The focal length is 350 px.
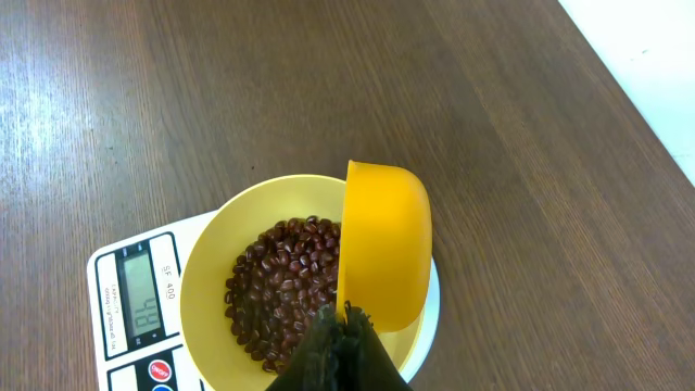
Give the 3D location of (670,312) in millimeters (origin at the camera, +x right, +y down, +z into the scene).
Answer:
(249, 90, 267)

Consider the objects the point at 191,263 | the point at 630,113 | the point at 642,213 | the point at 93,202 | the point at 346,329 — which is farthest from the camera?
the point at 630,113

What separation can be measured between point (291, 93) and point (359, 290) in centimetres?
24.3

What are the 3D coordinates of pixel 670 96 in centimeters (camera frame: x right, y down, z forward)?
(28.7, -8.7, 30.8)

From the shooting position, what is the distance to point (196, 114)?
0.989ft

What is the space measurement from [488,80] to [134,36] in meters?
0.34

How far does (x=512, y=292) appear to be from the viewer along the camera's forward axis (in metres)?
0.26

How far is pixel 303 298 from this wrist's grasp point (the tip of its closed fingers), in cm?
11.2

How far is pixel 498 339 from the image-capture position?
0.25 m

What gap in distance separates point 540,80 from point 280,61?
9.92 inches

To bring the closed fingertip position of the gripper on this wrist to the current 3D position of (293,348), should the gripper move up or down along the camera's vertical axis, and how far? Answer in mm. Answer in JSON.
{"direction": "down", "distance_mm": 51}

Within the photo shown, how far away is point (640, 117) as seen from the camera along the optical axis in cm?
33.5

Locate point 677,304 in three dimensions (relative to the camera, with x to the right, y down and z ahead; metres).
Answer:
(0.256, 0.085, 0.269)

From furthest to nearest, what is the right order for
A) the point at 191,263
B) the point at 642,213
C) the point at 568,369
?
the point at 642,213
the point at 568,369
the point at 191,263

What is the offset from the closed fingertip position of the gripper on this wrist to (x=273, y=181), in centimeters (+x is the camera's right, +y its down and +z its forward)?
(-3.8, -4.2, 9.5)

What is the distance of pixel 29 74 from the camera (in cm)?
30.6

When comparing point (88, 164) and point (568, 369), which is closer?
point (568, 369)

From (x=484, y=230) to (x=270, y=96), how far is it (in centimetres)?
21.5

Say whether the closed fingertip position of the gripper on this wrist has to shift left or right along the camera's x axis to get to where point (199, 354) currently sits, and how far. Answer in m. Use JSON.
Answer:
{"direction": "left", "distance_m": 0.068}

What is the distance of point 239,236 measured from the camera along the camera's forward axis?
20.4 cm

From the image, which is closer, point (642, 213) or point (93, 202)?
point (93, 202)

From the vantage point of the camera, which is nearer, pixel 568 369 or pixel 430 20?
pixel 568 369

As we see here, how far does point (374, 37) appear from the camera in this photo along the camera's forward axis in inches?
13.72

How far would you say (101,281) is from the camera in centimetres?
23.1

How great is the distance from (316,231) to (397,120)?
14.6 centimetres

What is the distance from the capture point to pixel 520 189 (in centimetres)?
29.7

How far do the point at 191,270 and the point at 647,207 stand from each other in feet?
1.18
